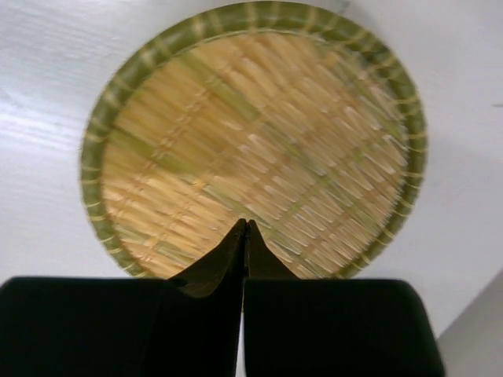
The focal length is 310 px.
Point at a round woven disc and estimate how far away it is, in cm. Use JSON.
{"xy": [269, 113], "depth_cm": 14.7}
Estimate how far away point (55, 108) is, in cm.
14.2
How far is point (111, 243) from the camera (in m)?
0.17
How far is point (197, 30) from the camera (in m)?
0.12
